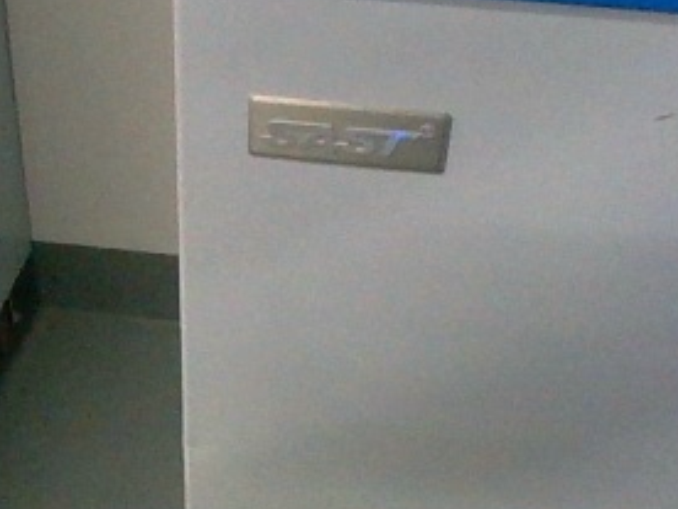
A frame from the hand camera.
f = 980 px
Taking depth into account, the spot at (590, 291) and the spot at (401, 165) are 90 millimeters apart.
The spot at (396, 121) lies at a distance from the spot at (273, 116) of about 44 millimeters.
The z-distance from the camera to the spot at (399, 252) is 384 millimeters.
Along the camera's viewing axis, the spot at (293, 254) is 388 millimeters out.
Of the spot at (291, 480) and the spot at (401, 165), the camera is farther from the spot at (291, 480).
The spot at (396, 121) sits 349 millimeters from the camera.
